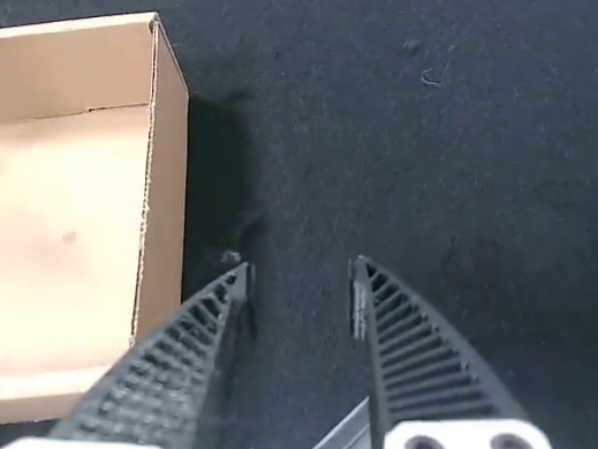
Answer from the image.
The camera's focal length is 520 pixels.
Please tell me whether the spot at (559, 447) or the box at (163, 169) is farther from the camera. The box at (163, 169) is further away.
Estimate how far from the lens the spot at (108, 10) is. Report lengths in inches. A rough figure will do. Somewhere near 12 in.
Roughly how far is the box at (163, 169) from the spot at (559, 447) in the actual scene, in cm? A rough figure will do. approx 17 cm
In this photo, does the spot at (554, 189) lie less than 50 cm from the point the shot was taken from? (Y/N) Y
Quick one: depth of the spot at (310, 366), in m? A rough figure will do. About 0.20 m from the camera.
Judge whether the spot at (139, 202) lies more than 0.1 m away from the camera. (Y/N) Y
